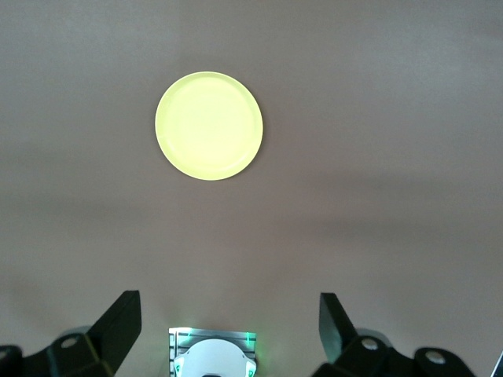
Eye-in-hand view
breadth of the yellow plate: 18.5 centimetres.
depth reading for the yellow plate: 53.0 centimetres.
